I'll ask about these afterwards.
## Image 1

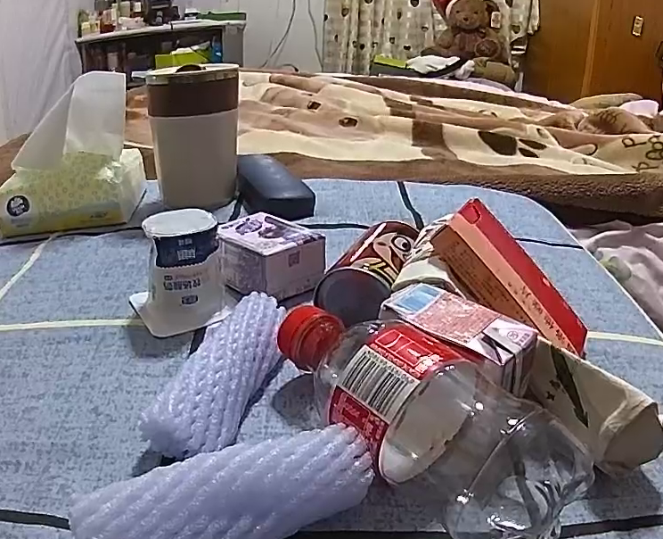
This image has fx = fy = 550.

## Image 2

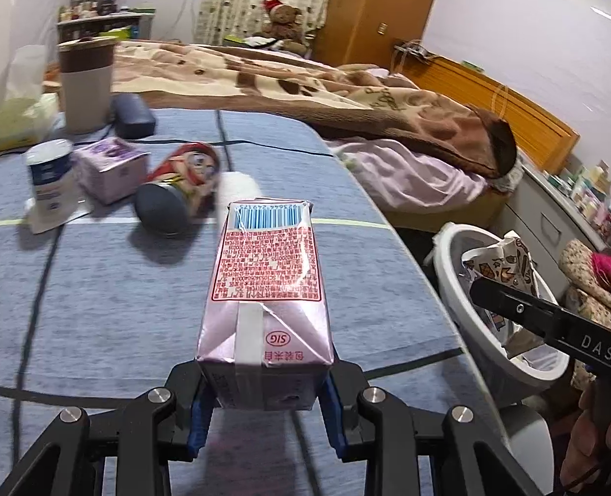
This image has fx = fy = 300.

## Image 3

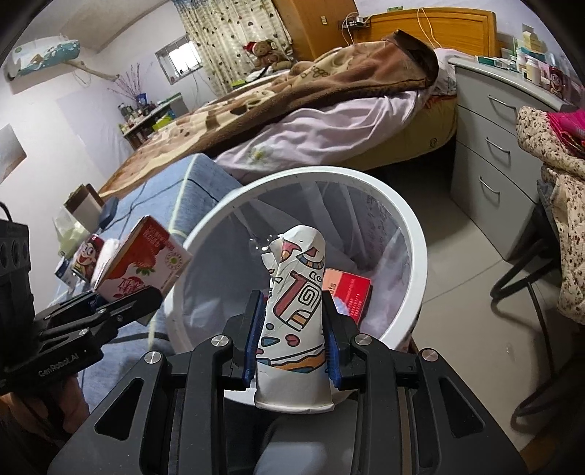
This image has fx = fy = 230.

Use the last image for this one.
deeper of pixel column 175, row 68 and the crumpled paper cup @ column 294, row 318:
pixel column 175, row 68
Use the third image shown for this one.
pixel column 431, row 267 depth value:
0.615 m
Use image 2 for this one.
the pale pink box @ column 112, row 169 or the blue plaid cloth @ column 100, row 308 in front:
the blue plaid cloth
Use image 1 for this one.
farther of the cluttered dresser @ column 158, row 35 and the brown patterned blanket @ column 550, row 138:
the cluttered dresser
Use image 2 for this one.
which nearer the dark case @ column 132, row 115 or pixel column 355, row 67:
the dark case @ column 132, row 115
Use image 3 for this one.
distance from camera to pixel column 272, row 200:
0.277 m
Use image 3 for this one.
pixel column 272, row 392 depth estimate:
0.079 m
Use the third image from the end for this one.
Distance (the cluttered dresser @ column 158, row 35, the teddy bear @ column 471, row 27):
1.480 m
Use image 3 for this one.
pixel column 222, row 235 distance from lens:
0.266 m
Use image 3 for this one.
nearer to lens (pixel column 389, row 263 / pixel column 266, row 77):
pixel column 389, row 263
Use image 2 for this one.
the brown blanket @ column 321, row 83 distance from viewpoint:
1.015 m
